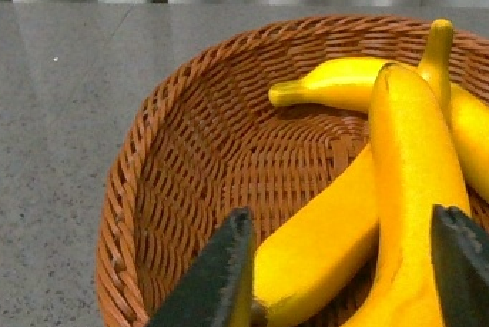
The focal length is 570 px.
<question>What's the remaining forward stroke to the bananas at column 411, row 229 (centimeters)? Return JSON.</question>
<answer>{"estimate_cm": 9.6}</answer>
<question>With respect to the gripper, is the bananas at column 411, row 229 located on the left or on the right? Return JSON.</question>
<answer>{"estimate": "right"}</answer>
